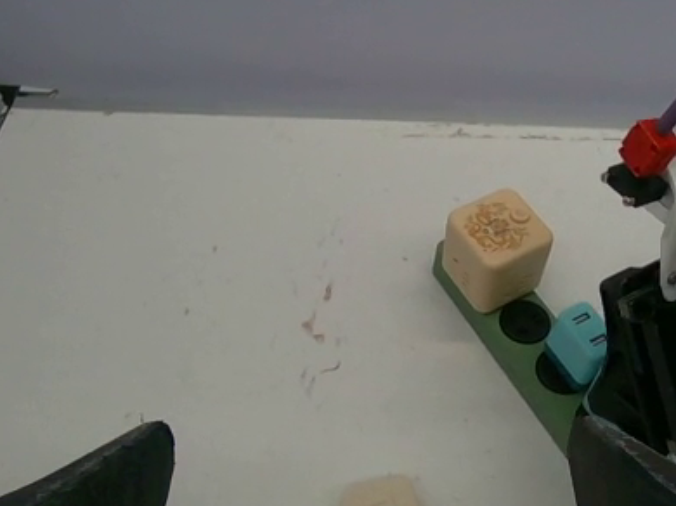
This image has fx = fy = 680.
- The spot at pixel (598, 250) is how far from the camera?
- Roughly 54.0 cm.
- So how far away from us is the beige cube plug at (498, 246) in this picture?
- About 43.4 cm.
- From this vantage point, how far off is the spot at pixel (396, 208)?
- 57.6 cm.
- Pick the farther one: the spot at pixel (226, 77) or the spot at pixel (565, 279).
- The farther one is the spot at pixel (226, 77).
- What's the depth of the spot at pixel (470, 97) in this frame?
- 66.0 cm.
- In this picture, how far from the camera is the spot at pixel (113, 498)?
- Depth: 11.9 cm.
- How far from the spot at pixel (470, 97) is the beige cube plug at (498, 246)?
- 27.0 cm
